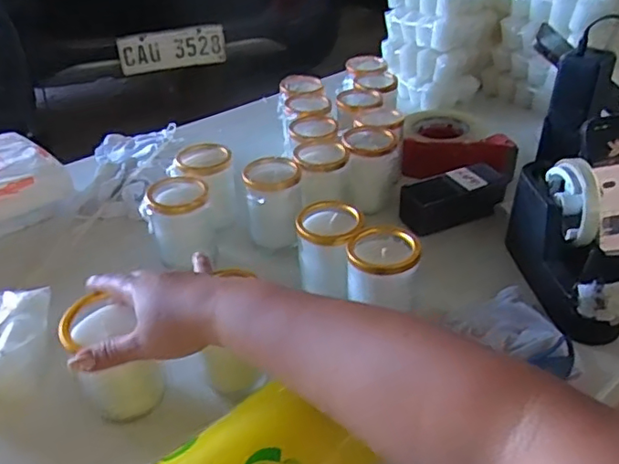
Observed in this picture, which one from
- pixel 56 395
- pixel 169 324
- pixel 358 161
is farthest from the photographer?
pixel 358 161

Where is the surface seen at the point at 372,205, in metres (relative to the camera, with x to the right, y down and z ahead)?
(0.082, -0.036, 0.740)

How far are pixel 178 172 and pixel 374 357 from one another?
435 millimetres

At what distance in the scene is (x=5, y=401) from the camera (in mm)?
486

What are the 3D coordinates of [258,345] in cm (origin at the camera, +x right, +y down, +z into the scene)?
(-3.3, 7.4, 36.4)

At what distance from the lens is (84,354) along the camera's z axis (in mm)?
411

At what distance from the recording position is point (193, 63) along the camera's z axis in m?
2.28

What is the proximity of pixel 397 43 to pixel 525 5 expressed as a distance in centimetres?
22.1

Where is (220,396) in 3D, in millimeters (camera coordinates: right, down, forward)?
(-81, 149, 509)

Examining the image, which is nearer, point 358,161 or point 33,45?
point 358,161

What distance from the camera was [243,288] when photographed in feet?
1.28

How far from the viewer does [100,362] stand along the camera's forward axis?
1.352 ft

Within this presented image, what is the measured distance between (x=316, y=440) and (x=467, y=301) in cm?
28.3

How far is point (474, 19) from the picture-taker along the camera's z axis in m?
0.97

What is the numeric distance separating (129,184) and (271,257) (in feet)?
0.76

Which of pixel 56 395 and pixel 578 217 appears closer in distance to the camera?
pixel 56 395

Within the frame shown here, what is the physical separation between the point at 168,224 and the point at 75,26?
79.44 inches

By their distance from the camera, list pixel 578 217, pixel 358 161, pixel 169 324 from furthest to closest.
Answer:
pixel 358 161 > pixel 578 217 > pixel 169 324

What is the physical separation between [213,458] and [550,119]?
643mm

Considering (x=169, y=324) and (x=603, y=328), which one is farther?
(x=603, y=328)

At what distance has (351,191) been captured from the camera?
0.70 m

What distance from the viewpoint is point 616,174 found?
0.59m

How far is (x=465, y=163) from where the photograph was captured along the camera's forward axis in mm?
741
